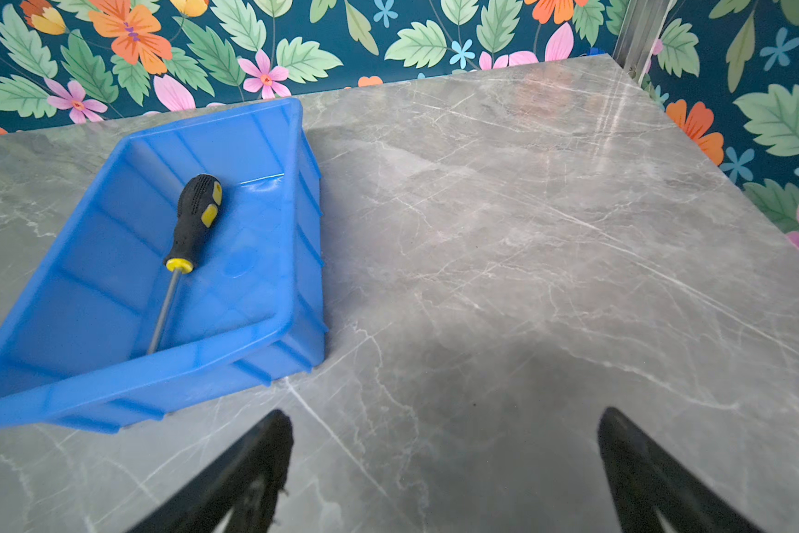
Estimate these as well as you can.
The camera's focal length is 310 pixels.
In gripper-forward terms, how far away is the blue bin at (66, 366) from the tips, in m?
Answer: Close to 0.055 m.
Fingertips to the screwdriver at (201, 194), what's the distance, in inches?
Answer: approx 9.9 in
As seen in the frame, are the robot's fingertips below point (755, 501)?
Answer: No.
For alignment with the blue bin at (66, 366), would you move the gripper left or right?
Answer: The answer is left.
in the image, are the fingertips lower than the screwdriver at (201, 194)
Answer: Yes.
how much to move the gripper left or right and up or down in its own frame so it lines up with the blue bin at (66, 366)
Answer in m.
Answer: You'd move 0.185 m to the left and 0.034 m down.
